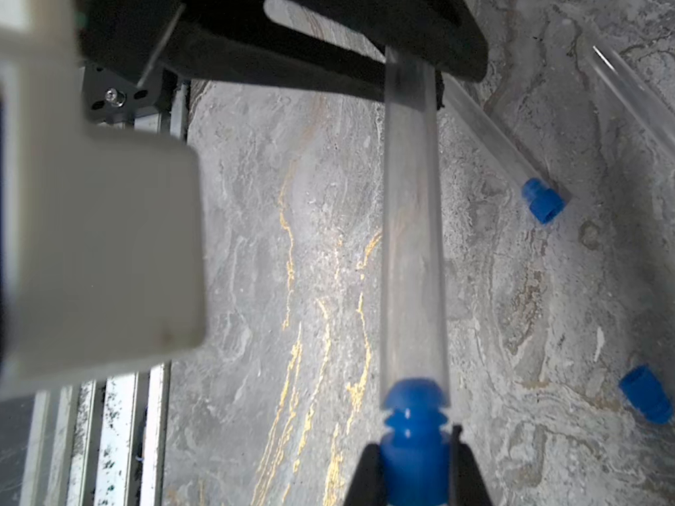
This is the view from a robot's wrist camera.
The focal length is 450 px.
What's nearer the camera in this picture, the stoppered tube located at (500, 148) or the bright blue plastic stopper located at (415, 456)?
The bright blue plastic stopper.
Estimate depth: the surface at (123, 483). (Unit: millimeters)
Roughly 289 mm.
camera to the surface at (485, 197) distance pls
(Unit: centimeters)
Roughly 23.8 cm.
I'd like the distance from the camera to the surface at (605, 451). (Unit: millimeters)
Roughly 191 mm.
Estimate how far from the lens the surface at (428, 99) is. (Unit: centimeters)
Roughly 12.3 cm.
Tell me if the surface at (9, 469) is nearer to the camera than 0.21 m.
Nope.
